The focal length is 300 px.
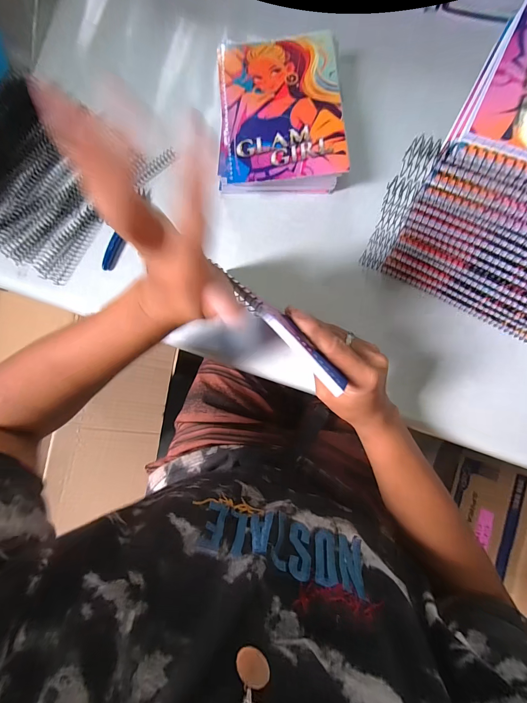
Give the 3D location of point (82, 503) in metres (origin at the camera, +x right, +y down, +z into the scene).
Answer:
(-0.301, 0.252, 0.506)

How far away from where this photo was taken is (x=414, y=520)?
0.924 ft

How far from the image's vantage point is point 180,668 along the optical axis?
0.454 ft

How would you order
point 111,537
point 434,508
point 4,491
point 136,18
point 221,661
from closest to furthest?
point 221,661, point 4,491, point 111,537, point 434,508, point 136,18

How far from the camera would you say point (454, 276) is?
0.33m

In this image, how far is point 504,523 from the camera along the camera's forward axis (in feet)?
2.24

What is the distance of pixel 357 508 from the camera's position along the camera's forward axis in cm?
39.1

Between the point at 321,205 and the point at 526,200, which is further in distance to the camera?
the point at 321,205

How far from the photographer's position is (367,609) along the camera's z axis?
0.655 ft

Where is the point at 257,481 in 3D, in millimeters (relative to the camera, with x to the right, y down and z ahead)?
(-6, 133, 311)

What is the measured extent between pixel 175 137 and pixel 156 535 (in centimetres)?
48.1

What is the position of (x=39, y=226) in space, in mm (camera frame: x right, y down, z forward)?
(-308, -172, 418)

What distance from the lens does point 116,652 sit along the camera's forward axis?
14.1 cm

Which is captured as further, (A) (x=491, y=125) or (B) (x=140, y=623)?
(A) (x=491, y=125)

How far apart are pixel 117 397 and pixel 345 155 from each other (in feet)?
1.67

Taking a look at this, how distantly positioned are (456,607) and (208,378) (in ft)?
1.38

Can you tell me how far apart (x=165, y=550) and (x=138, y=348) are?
0.15 meters

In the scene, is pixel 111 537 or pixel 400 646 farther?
pixel 111 537

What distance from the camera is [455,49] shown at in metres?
0.40

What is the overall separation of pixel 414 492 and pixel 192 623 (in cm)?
21.5

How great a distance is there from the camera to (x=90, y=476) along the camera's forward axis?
0.51m

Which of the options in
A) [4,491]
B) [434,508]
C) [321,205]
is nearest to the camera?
[4,491]

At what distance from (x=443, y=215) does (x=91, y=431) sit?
1.907 ft
